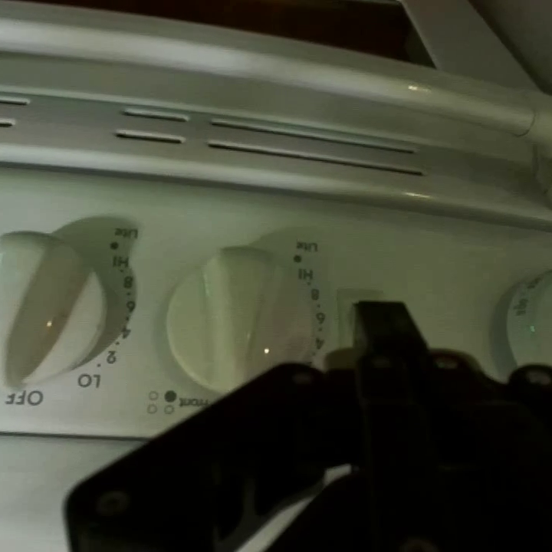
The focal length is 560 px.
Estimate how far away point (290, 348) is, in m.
0.193
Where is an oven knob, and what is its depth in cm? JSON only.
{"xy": [25, 319], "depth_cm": 17.4}
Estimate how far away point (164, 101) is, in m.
0.285
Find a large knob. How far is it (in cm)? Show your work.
Location: (240, 317)
Edges: (169, 341), (303, 289)
Size in the image = √((303 - 169)² + (341 - 289)²) = 144 px
Physical size ≈ 5.1 cm
Distance from the camera = focal length · physical size / size in the image = 560 · 5.1 / 144 = 19.8 cm
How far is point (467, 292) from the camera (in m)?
0.226
